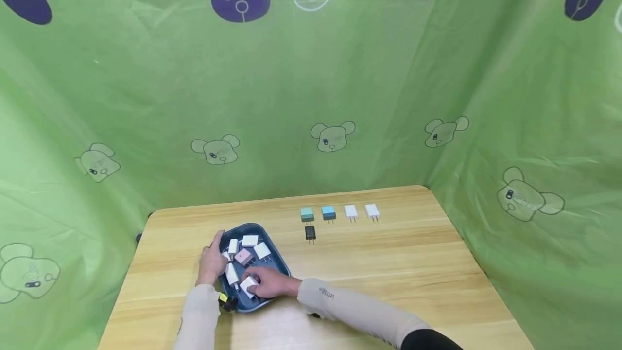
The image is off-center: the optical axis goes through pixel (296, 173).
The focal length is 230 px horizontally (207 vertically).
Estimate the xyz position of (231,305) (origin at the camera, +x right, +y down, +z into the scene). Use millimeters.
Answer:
(-146, 327, 525)

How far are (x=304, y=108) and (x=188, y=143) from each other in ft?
1.011

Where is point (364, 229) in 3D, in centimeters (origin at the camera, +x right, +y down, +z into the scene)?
(21.7, 19.8, 75.1)

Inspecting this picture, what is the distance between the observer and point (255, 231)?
726mm

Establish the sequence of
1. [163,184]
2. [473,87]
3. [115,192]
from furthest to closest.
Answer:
[163,184] > [115,192] > [473,87]

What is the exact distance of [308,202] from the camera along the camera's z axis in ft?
2.678

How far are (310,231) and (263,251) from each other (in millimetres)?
163

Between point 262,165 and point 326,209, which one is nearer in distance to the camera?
point 262,165

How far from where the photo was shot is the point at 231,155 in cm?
66.3

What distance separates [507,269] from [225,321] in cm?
69.4

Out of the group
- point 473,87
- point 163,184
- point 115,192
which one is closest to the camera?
point 473,87

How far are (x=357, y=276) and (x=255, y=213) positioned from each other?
377 millimetres

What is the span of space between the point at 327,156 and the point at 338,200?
21.1 centimetres

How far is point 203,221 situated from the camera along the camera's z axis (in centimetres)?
77.4

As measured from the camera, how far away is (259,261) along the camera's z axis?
0.677 meters

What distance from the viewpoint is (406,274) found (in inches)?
25.22

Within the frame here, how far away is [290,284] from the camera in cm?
51.6

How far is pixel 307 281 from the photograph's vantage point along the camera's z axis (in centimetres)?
49.2

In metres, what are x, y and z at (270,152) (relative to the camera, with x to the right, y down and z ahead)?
(-0.073, -0.068, 0.673)

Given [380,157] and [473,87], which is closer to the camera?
[473,87]

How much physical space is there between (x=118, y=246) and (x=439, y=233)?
95.0cm

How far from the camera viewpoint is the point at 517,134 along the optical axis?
49.9 cm
